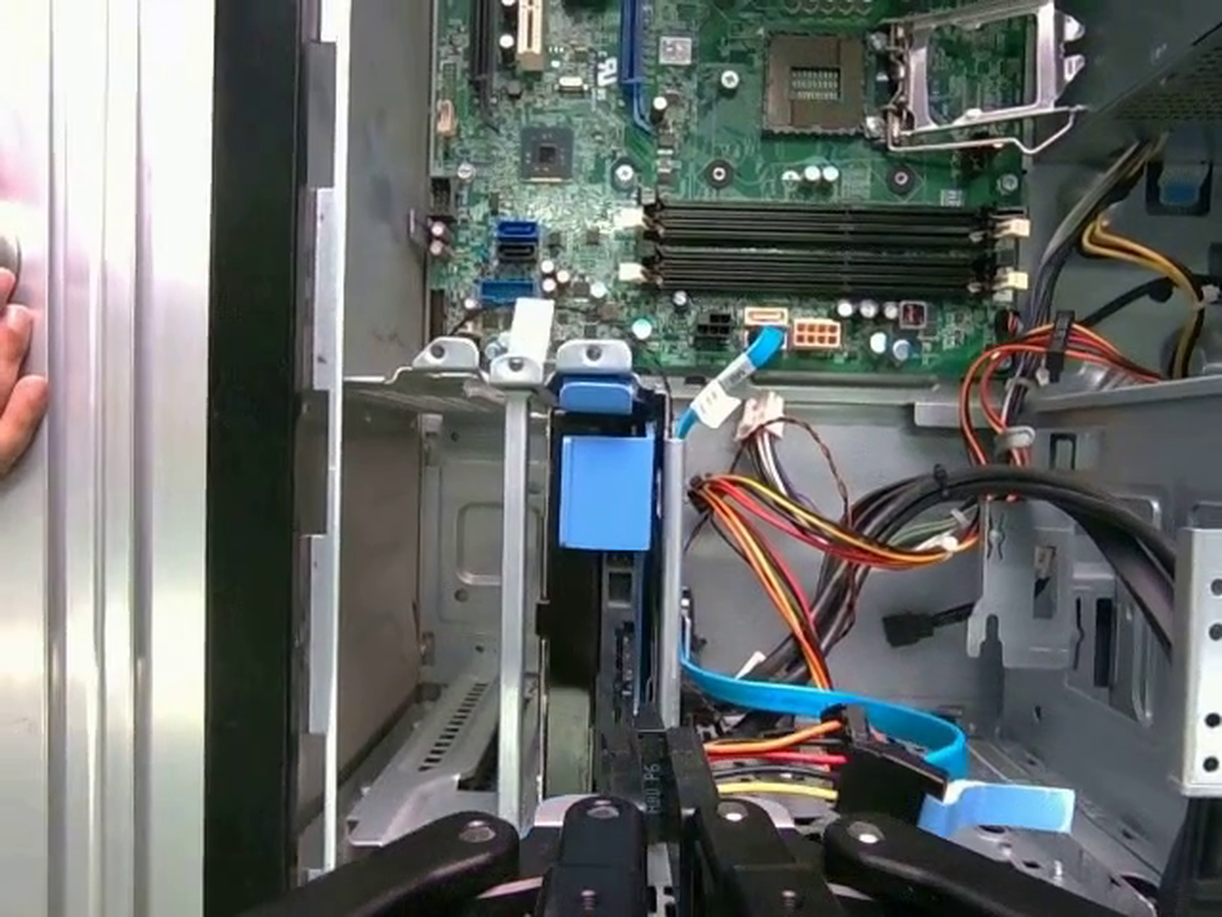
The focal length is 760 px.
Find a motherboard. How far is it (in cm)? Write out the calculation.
Pixel: (676, 170)
Endpoints: (432, 184), (1022, 188)
Span in the image = sqrt((1022 - 432)^2 + (188 - 184)^2) = 590 px
Real span: about 24.4 cm
Depth = focal length * real span / span in the image = 760 * 24.4 / 590 = 31.4 cm
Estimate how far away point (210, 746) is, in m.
0.162
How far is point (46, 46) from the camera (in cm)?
33.3
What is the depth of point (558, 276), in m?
0.306
